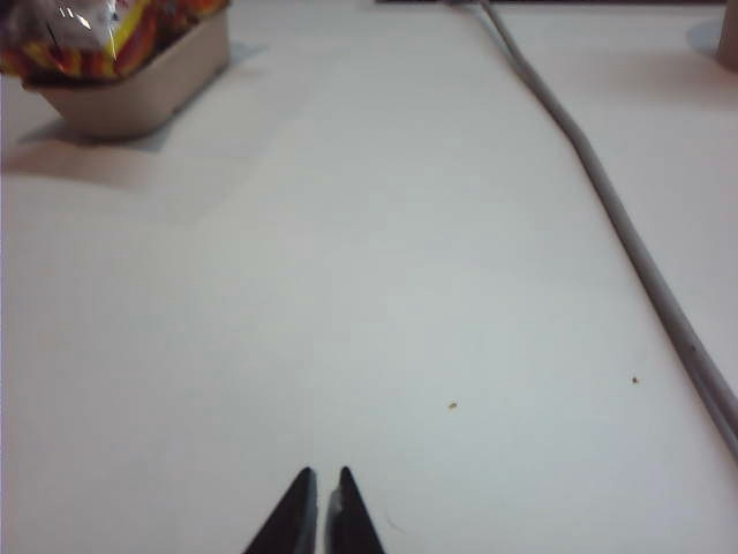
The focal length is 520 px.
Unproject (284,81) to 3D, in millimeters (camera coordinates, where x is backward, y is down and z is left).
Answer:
(-444, -164, 77)

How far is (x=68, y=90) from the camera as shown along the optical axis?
0.364m

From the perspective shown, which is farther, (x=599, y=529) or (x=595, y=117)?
(x=595, y=117)

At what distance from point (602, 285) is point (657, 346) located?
3.7 centimetres

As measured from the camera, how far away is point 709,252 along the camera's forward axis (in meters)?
0.244

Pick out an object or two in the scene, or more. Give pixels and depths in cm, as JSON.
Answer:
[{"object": "bag", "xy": [81, 35], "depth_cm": 33.2}, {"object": "box", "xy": [140, 87], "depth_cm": 37.7}]

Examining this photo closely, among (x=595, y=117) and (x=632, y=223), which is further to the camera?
(x=595, y=117)

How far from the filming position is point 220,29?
1.484ft

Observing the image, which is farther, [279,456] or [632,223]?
[632,223]

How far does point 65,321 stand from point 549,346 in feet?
0.785

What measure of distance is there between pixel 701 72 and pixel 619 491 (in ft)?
1.025

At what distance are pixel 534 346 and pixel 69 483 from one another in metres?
0.195

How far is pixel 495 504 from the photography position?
0.587ft

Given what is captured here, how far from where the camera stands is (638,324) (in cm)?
22.2

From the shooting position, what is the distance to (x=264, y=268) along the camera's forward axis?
280mm

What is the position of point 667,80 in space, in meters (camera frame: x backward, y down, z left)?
(-0.358, -0.132, -0.198)

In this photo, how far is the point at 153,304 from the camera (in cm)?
27.2

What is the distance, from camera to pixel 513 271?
253 mm
